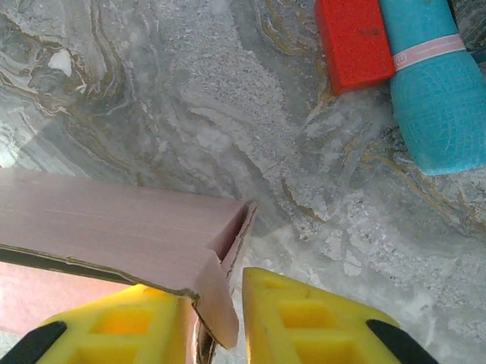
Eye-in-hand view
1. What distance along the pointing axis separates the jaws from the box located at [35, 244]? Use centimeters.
1.1cm.
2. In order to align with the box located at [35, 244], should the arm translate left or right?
Left.
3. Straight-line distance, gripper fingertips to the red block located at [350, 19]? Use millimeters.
167mm.
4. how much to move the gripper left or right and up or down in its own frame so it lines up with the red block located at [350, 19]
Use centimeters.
7.7cm to the right; 6.3cm up.
